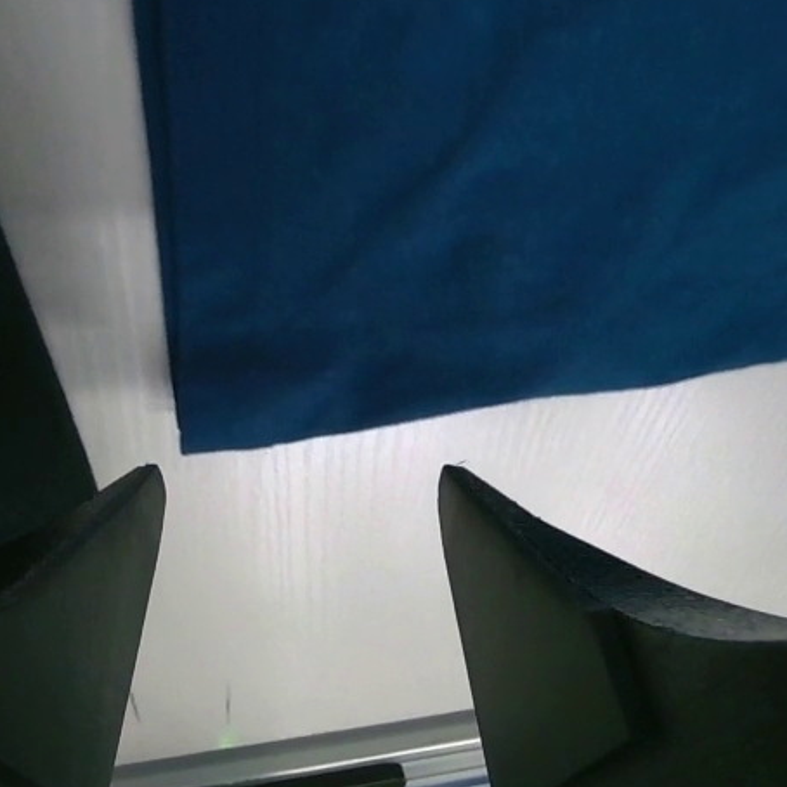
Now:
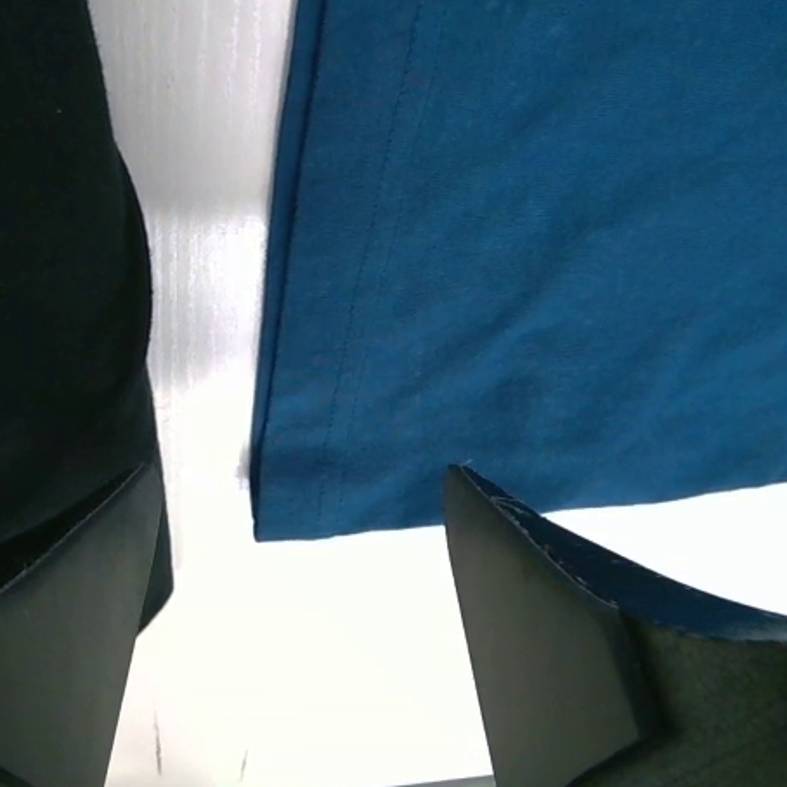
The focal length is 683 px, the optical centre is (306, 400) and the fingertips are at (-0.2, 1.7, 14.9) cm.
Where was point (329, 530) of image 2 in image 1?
[268, 437]
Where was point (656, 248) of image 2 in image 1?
[632, 55]
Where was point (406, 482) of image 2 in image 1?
[352, 376]
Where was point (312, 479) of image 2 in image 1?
[241, 377]
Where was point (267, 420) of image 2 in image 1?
[179, 306]
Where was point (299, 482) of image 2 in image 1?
[225, 382]
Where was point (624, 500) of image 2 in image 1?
[615, 383]
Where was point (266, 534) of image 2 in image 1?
[194, 445]
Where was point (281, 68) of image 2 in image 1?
out of view
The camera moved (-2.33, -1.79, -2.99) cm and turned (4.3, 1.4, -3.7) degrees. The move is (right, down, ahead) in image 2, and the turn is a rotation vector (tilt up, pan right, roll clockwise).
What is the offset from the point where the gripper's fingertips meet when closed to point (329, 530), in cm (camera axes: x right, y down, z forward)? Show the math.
In image 1: (268, 437)
Lens distortion: small
Without the rotation = (268, 437) rotated by (-4.3, -1.4, 3.7) degrees = (247, 486)
Parallax in x = 247 − 329 = -82 px
Pixels from centre = 247 − 306 = -59 px
Depth = (focal length × move right − pixels from centre × move ahead) / parallax = (683 × (-2.33) − (-59) × (-2.99)) / (-82) = (-1591.39 − 176.41) / (-82) = -1767.8 / (-82) = 21.6 cm
Right of the camera = (x − centre x) × depth / focal length = (329 − 306) × 21.6 / 683 = 0.7 cm
Down from the camera = (y − centre y) × depth / focal length = (530 − 400) × 21.6 / 683 = 4.1 cm
Offset = (right, down, depth) − fingertips = (0.7, 4.1, 21.6) − (-0.2, 1.7, 14.9) = (0.9, 2.4, 6.7) cm
Between the fingers? no
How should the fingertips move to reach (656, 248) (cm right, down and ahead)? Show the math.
In image 1: (632, 55)
Lens distortion: small
Without the rotation = (632, 55) rotated by (-4.3, -1.4, 3.7) degrees = (620, 140)
Parallax in y = 140 − 248 = -108 px
Pixels from centre = 140 − 400 = -260 px
Depth = (focal length × move down − pixels from centre × move ahead) / parallax = (683 × (-1.79) − (-260) × (-2.99)) / (-108) = (-1222.57 − 777.4) / (-108) = -1999.97 / (-108) = 18.5 cm
Right of the camera = (x − centre x) × depth / focal length = (656 − 306) × 18.5 / 683 = 9.5 cm
Down from the camera = (y − centre y) × depth / focal length = (248 − 400) × 18.5 / 683 = -4.1 cm
Offset = (right, down, depth) − fingertips = (9.5, -4.1, 18.5) − (-0.2, 1.7, 14.9) = (9.7, -5.8, 3.6) cm
Between the fingers? no
